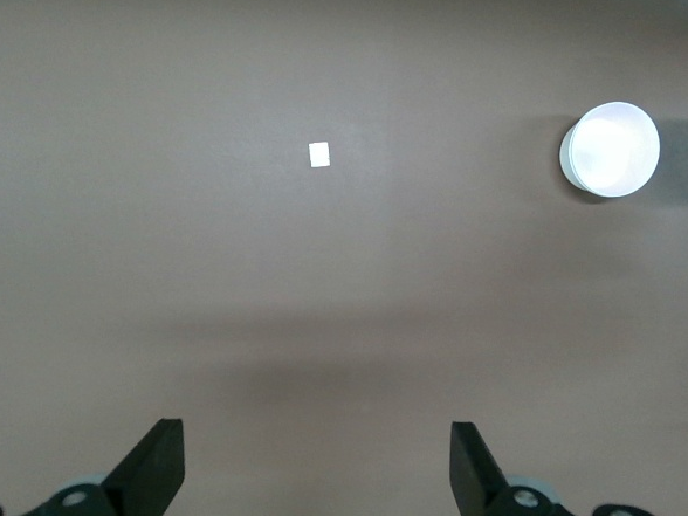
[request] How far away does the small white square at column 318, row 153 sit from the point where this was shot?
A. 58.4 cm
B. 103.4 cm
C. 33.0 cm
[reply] A. 58.4 cm
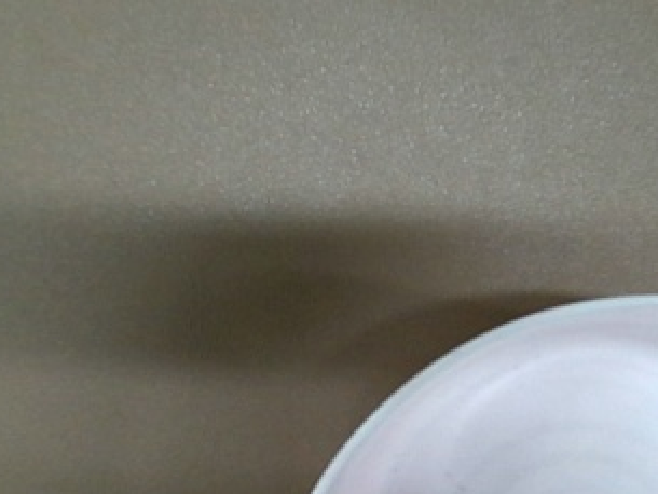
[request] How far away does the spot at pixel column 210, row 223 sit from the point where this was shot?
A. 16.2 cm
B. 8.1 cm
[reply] A. 16.2 cm
